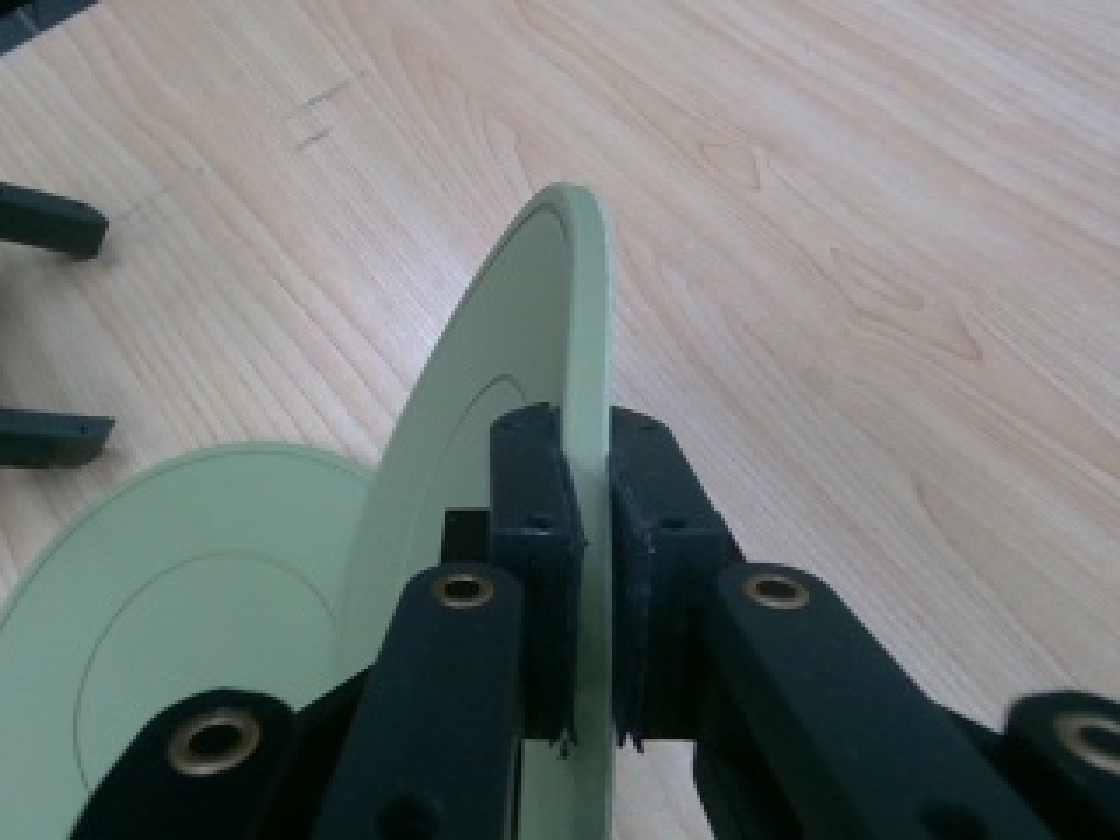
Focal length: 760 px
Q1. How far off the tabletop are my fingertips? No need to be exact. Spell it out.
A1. one hundred twenty-eight millimetres

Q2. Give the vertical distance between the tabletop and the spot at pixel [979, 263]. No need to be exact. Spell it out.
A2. zero millimetres

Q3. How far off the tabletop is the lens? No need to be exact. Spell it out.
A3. two hundred thirty-three millimetres

